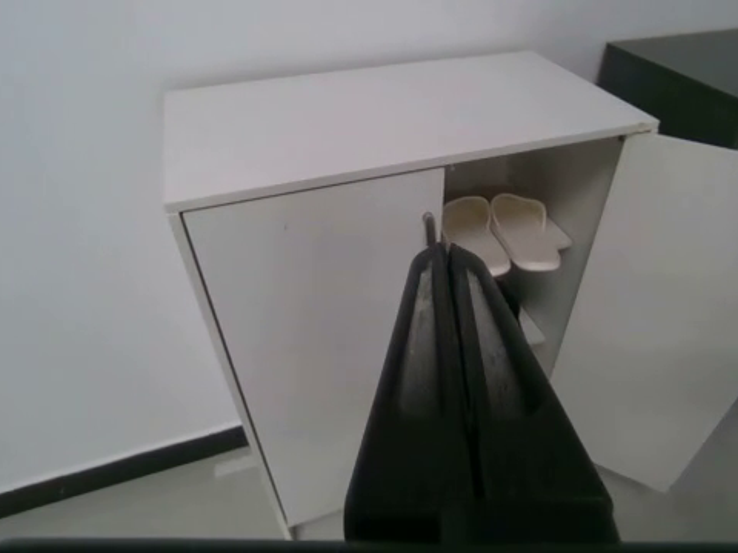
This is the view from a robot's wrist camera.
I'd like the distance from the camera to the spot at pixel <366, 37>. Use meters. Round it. approximately 0.63 meters
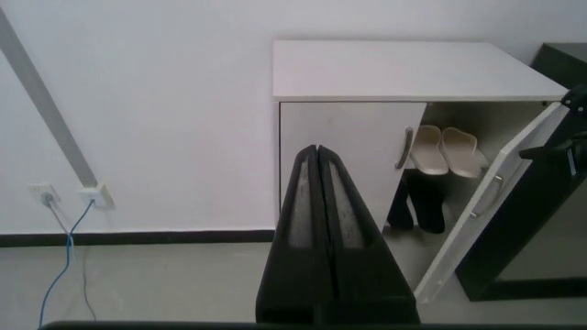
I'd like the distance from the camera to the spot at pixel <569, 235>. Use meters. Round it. approximately 0.76 meters
